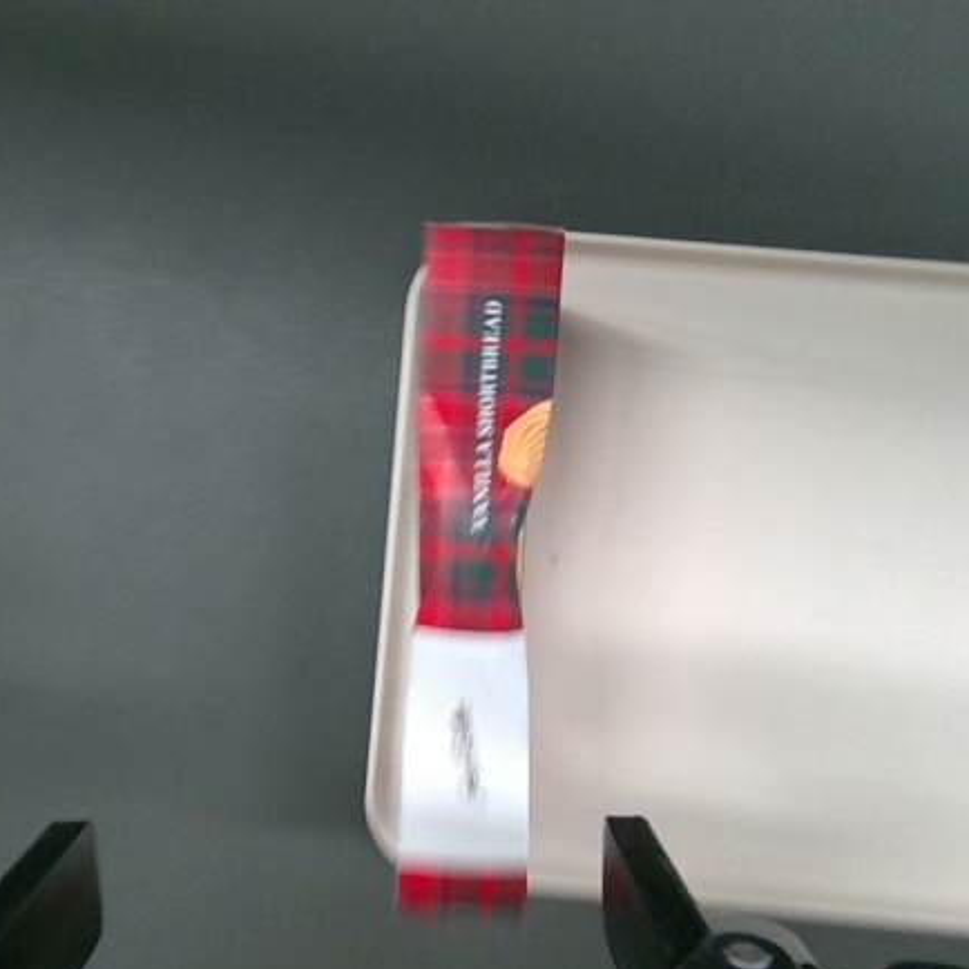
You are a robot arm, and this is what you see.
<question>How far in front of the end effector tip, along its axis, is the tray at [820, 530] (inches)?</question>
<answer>7.7 in</answer>
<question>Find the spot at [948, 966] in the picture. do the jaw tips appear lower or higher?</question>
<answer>higher</answer>
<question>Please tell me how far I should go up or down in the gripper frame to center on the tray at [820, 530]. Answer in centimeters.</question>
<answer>up: 2.7 cm</answer>
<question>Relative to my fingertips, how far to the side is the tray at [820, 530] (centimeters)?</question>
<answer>right: 18.2 cm</answer>
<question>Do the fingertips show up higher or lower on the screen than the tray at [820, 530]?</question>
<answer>lower</answer>
